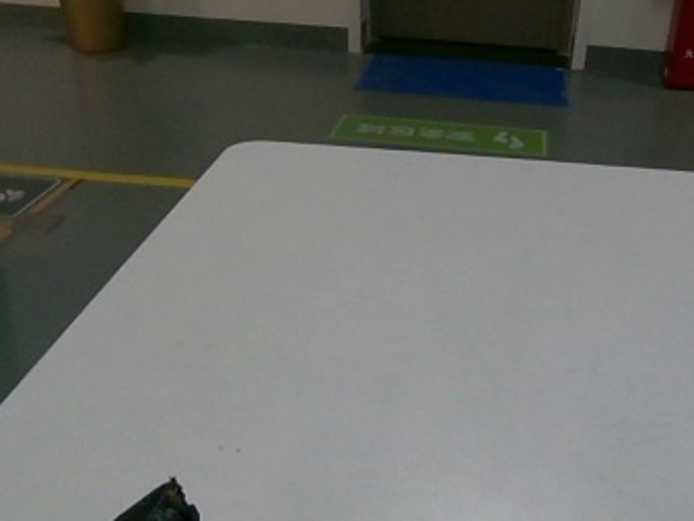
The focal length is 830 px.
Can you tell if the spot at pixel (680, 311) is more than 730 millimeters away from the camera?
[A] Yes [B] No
[B]
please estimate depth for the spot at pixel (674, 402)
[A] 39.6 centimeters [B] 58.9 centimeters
[A]
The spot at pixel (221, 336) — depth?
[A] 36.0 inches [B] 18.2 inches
[B]
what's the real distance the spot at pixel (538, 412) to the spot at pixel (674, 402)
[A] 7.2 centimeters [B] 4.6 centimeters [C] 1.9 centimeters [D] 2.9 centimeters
[A]
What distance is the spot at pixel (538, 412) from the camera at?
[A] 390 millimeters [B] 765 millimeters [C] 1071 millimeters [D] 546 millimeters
[A]
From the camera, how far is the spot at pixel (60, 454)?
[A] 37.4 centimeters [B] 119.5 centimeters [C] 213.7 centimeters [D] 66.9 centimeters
[A]
